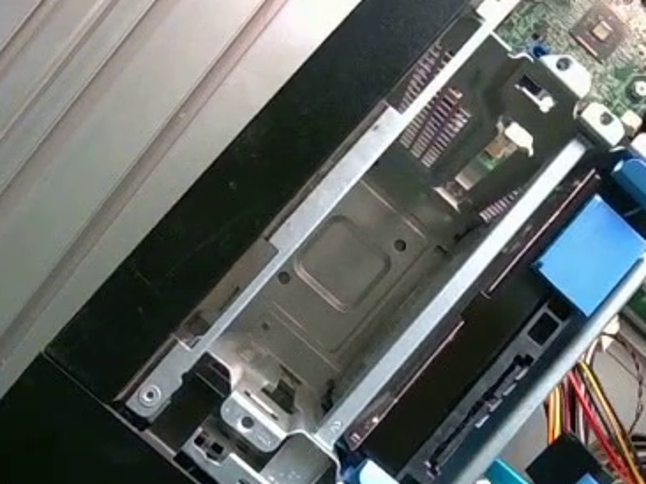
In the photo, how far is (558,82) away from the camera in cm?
18.6

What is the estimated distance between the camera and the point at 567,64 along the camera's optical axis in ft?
0.61

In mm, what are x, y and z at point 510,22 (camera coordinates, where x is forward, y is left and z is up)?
(331, -88, 102)

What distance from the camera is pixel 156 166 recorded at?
0.34 metres

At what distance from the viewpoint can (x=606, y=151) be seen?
0.606 feet

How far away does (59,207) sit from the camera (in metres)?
0.34

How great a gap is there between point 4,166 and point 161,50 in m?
0.09

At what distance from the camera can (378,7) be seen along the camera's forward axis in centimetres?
16.9

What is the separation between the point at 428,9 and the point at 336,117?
0.111 feet

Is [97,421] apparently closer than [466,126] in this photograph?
Yes

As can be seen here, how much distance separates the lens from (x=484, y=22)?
17.6 cm

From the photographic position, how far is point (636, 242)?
0.18 metres

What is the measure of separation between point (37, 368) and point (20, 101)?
0.22 meters

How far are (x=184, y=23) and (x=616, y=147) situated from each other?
0.761 ft

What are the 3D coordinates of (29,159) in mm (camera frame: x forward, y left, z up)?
(342, 136, 37)

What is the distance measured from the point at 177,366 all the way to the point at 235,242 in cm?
3.2

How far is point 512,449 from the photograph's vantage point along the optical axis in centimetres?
32.6

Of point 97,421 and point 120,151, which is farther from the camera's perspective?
point 120,151

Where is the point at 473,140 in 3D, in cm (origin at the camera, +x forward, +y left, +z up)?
(25.1, -5.4, 3.6)

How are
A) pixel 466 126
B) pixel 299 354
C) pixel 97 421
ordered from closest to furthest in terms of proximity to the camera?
pixel 97 421, pixel 466 126, pixel 299 354

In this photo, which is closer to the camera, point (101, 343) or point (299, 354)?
point (101, 343)

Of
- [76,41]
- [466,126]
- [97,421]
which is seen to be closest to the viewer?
[97,421]

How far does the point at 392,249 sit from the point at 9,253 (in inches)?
7.04
